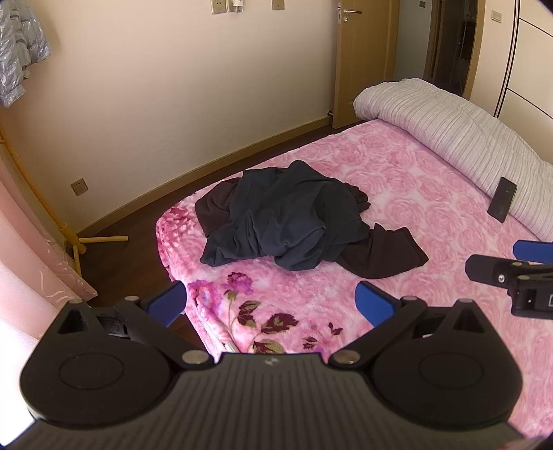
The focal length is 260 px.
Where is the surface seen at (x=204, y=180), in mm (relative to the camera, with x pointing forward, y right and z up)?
(1685, -484, 323)

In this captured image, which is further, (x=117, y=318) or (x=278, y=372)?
(x=117, y=318)

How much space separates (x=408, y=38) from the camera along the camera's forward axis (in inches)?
86.96

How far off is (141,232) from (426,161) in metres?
1.494

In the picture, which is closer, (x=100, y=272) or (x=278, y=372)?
(x=278, y=372)

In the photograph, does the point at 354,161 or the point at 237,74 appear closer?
the point at 354,161

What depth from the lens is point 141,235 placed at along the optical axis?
1369mm

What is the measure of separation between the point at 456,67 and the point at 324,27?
251.5 cm

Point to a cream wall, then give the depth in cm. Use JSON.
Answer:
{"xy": [173, 87], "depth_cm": 117.0}

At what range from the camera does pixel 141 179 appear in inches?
54.88

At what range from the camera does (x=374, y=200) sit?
682 millimetres

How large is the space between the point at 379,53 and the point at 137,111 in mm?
1973

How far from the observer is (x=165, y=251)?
0.618m

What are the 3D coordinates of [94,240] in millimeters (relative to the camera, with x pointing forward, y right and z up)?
(1182, -1015, -67)

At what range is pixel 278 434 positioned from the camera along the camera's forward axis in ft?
0.125

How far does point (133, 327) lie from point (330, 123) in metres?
2.287

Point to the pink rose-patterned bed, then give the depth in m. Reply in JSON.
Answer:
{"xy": [432, 194], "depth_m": 0.694}

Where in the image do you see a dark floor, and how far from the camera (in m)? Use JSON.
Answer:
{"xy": [114, 256], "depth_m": 1.264}

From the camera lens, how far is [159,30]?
2.953 ft

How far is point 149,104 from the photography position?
3.762 ft
